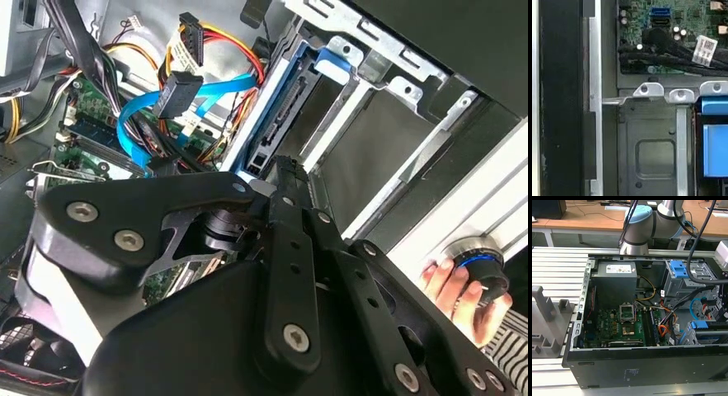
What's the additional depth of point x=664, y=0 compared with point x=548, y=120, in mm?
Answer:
Approx. 146 mm
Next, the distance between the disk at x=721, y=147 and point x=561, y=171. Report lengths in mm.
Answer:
Approx. 76 mm
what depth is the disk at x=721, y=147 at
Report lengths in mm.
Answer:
Approx. 181 mm
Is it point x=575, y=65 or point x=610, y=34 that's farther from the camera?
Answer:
Point x=610, y=34
